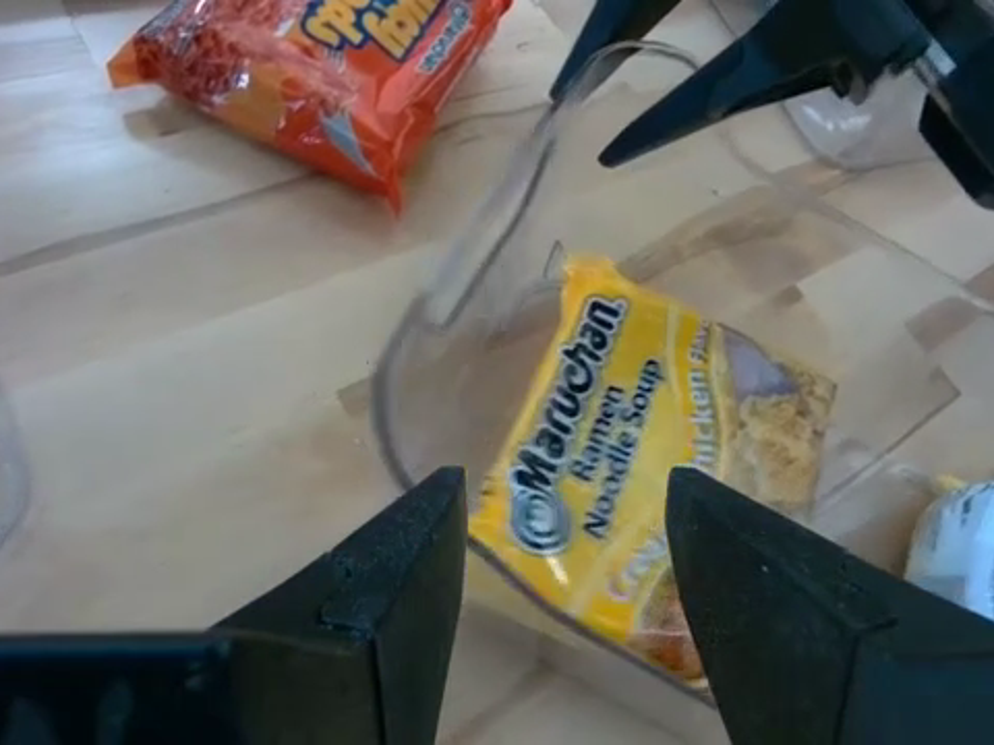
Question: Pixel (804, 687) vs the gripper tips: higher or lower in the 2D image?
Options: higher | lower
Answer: lower

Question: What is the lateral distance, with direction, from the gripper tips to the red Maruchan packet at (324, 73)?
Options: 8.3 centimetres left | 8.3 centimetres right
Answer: 8.3 centimetres left

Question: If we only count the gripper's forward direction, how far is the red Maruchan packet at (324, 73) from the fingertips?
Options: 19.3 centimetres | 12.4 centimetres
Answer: 19.3 centimetres

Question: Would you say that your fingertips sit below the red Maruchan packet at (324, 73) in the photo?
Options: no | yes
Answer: yes

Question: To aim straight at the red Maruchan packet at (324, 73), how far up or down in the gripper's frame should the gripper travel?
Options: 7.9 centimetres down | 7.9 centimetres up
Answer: 7.9 centimetres up

